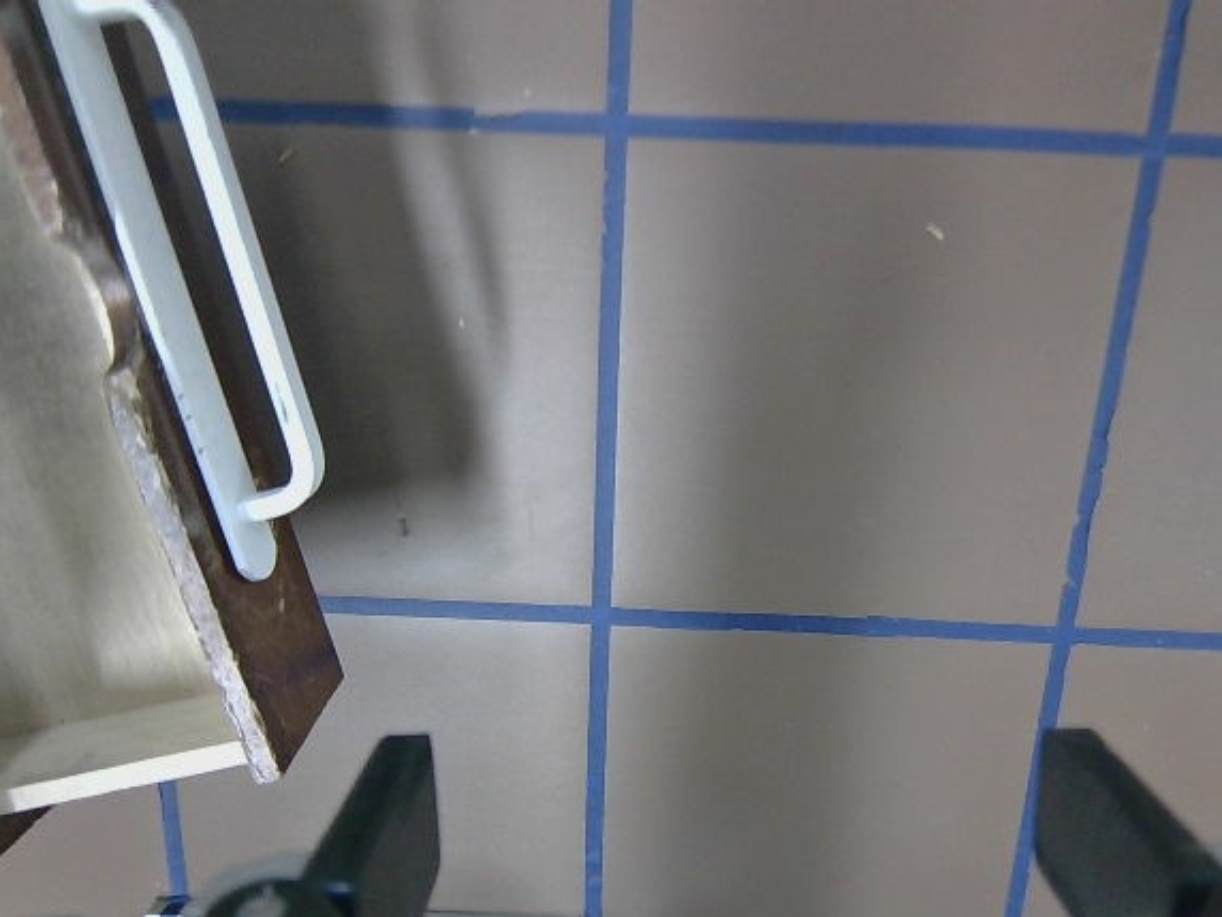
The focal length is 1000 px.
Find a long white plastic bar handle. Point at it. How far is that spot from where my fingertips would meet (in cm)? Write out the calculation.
Where the fingertips would meet: at (734, 752), depth ≈ 15.9 cm
Long white plastic bar handle: at (244, 507), depth ≈ 33.0 cm
Ahead = object depth - fingertip depth = 33.0 - 15.9 = 17.1 cm
Right of the fingertips ≈ -14.9 cm
Down from the fingertips ≈ -3.9 cm
Distance = sqrt(ahead^2 + right^2 + down^2) = sqrt(17.1^2 + (-14.9)^2 + (-3.9)^2) = 23.0 cm
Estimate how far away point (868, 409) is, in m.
0.482
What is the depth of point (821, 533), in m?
0.501
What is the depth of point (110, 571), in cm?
38.1
